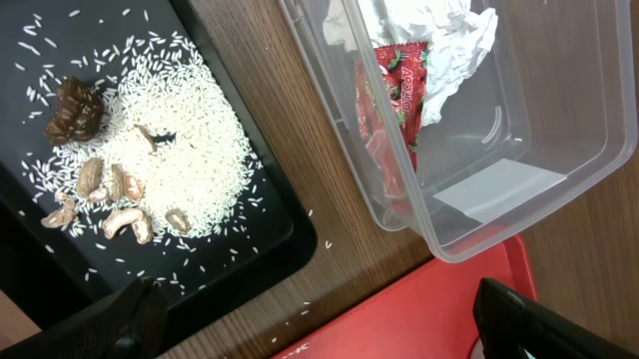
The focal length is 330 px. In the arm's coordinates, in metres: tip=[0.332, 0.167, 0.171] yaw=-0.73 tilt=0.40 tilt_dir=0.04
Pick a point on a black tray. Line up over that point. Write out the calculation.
Black tray: pixel (43, 283)
Where the gripper would land: (256, 183)
Gap right in the image ≈ -0.151 m
Gap up in the image ≈ -0.064 m
Image right, in the arm's axes = (cos(yaw), sin(yaw)) = (cos(-0.73), sin(-0.73)) = (0.745, -0.667)
Image up, in the arm's axes = (-sin(yaw), cos(yaw)) = (0.667, 0.745)
Move = gap right × image right + gap up × image up = -0.151 × (0.745, -0.667) + (-0.064) × (0.667, 0.745) = (-0.155, 0.053) m
Goal = tip + move = (0.332, 0.167) + (-0.155, 0.053) = (0.177, 0.220) m
Length of the move = √((-0.155)² + 0.053²) = 0.164 m
Lined up already (within 0.02 m)? 0.164 ≥ 0.02, so no
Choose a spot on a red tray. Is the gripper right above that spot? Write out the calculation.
Red tray: pixel (413, 322)
Where the gripper would land: (256, 183)
Gap right in the image ≈ 0.162 m
Gap up in the image ≈ -0.161 m
Image right, in the arm's axes = (cos(yaw), sin(yaw)) = (cos(-0.73), sin(-0.73)) = (0.745, -0.667)
Image up, in the arm's axes = (-sin(yaw), cos(yaw)) = (0.667, 0.745)
Move = gap right × image right + gap up × image up = 0.162 × (0.745, -0.667) + (-0.161) × (0.667, 0.745) = (0.013, -0.228) m
Goal = tip + move = (0.332, 0.167) + (0.013, -0.228) = (0.345, -0.061) m
Length of the move = √(0.013² + (-0.228)²) = 0.228 m
Lined up (within 0.02 m)? 0.228 ≥ 0.02, so no
